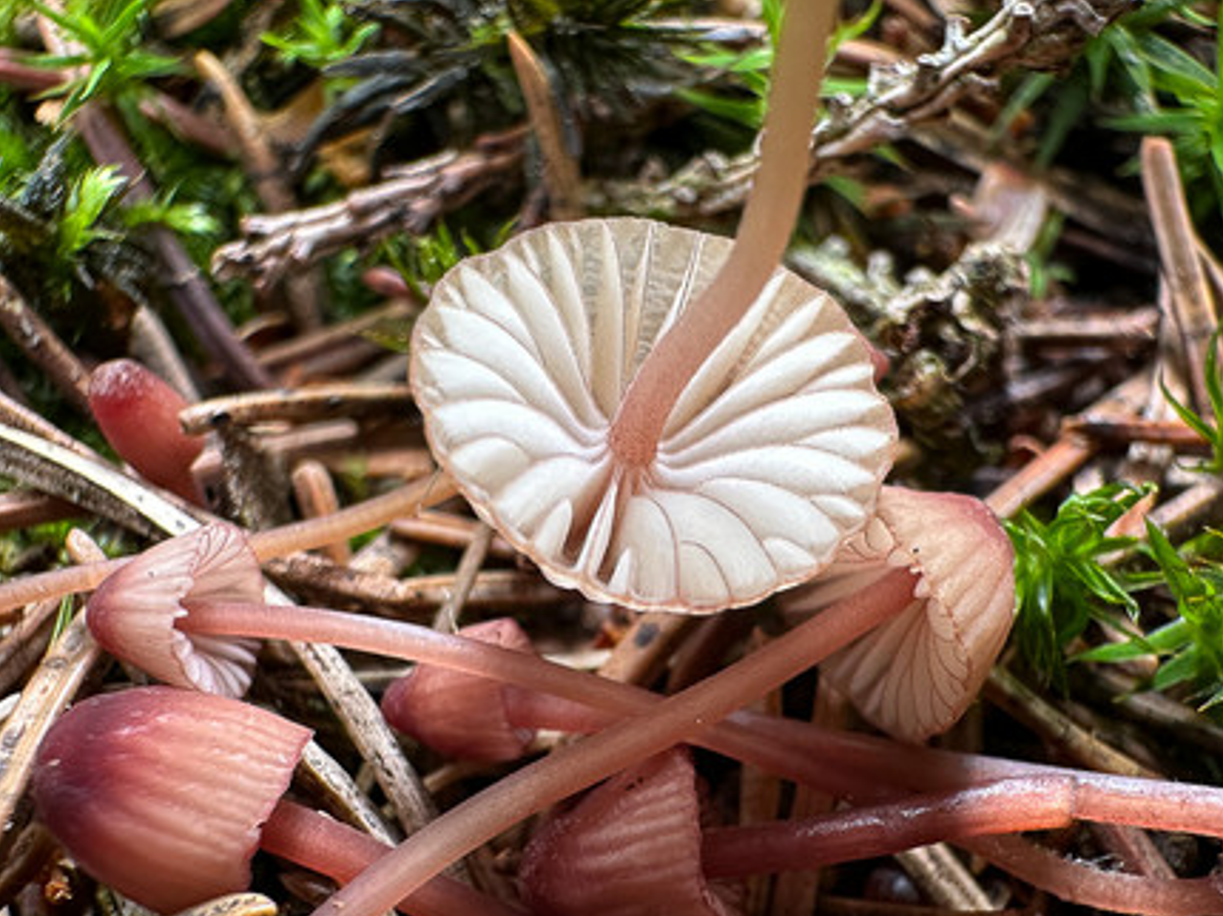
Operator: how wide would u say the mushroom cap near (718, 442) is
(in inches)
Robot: 0.8
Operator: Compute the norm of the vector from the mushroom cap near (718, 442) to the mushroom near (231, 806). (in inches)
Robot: 1.1
